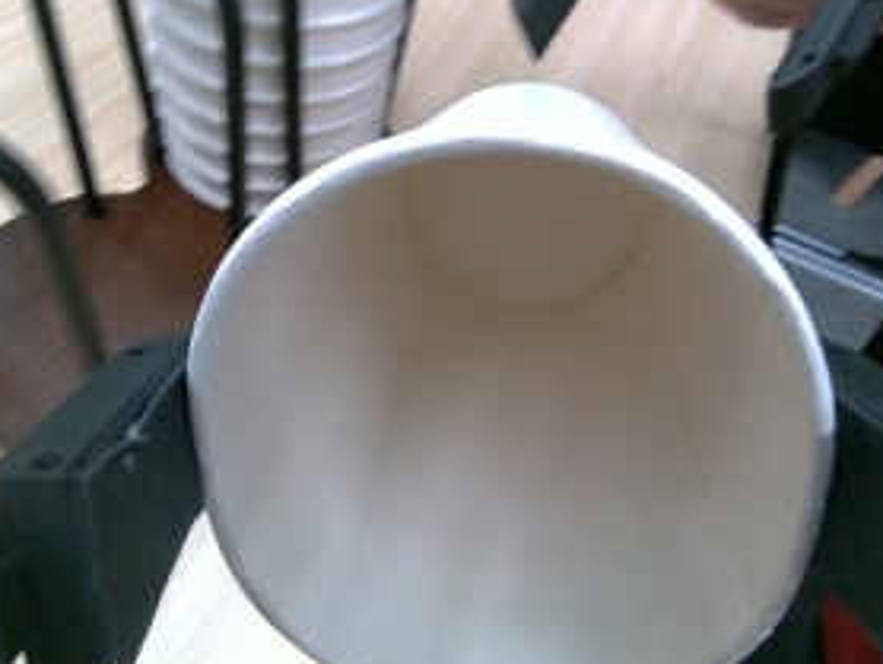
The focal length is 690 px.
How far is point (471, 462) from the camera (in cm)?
12.8
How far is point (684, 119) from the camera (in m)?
0.38
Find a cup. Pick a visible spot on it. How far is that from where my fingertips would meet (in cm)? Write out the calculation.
Where the fingertips would meet: at (469, 366), depth ≈ 11.4 cm
Cup: at (509, 389), depth ≈ 14.9 cm
Ahead = object depth − fingertip depth = 14.9 − 11.4 = 3.5 cm
Right of the fingertips ≈ 1.2 cm
Down from the fingertips ≈ 0.7 cm
Distance = √(ahead² + right² + down²) = √(3.5² + 1.2² + 0.7²) = 3.8 cm
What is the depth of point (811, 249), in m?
1.33
